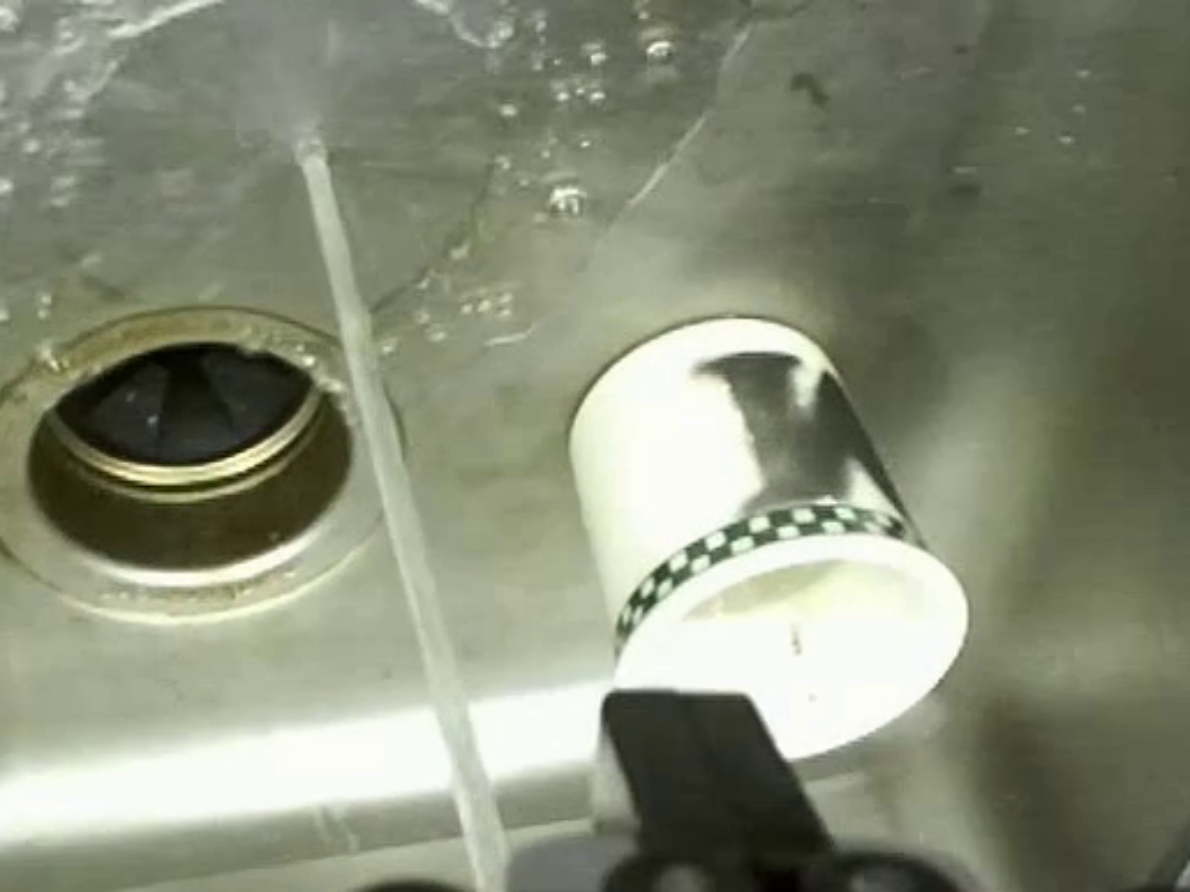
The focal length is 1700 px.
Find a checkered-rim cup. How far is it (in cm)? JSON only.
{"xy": [756, 467], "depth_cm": 39.7}
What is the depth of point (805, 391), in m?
0.420
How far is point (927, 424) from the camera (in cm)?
45.1
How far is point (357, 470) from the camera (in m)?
0.446
